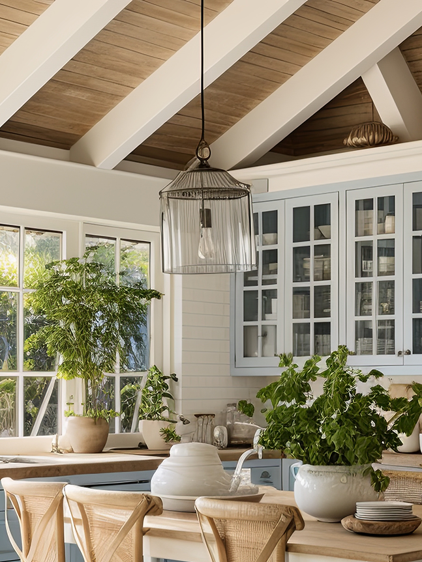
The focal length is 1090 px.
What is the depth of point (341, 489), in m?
3.791
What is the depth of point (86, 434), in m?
6.602
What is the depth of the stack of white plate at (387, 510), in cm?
355.3
